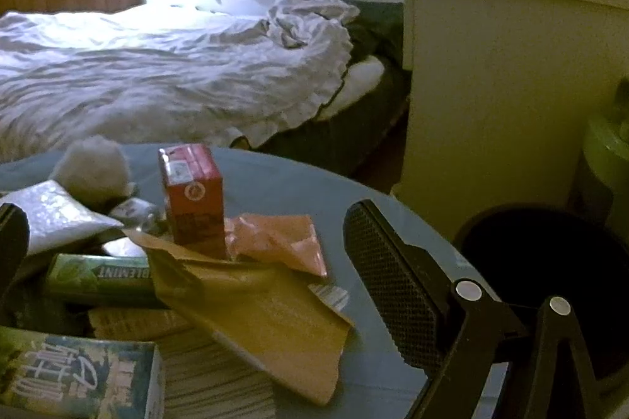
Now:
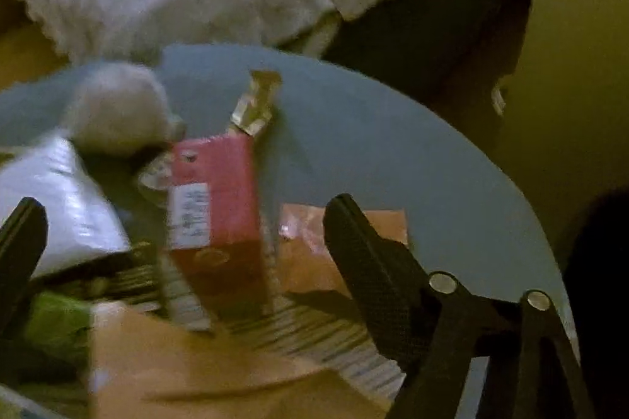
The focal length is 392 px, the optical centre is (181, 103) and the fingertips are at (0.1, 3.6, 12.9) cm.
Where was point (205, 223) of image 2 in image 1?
[190, 172]
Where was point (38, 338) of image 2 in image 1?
[62, 281]
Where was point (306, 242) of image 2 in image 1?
[247, 224]
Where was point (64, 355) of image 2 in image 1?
[85, 293]
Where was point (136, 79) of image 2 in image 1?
[110, 146]
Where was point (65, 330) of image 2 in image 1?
[87, 271]
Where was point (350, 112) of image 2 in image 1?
[266, 173]
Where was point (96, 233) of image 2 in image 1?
[97, 218]
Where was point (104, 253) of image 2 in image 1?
[109, 226]
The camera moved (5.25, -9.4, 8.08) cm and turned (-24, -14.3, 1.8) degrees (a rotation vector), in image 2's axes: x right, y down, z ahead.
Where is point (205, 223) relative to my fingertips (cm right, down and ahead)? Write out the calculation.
In image 1: (190, 172)
Lens distortion: small
Corrected for the turn = (190, 172) rotated by (24, 14.3, -1.8) degrees = (293, 2)
Disparity in y = 2 - 223 = -221 px
Pixels from centre = 2 - 103 = -101 px
Depth = (focal length * move down - pixels from centre * move ahead) / disparity = (392 * (-9.4) - (-101) * 8.08) / (-221) = (-3684.8 - (-816.08)) / (-221) = -2868.72 / (-221) = 13.0 cm
Right of the camera ~ 0.8 cm
Down from the camera ~ 4.1 cm
From the fingertips = (right, down, depth) - fingertips = (0.8, 4.1, 13.0) - (0.1, 3.6, 12.9) = (0.7, 0.5, 0.1) cm
Between the fingers? yes
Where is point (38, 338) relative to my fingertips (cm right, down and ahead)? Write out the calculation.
In image 1: (62, 281)
Lens distortion: too large to triangulate
Depth by eye ~ 14.6 cm
Right of the camera ~ -6.5 cm
Down from the camera ~ 10.7 cm
From the fingertips = (right, down, depth) - fingertips = (-6.5, 10.7, 14.6) - (0.1, 3.6, 12.9) = (-6.6, 7.1, 1.7) cm
Between the fingers? no
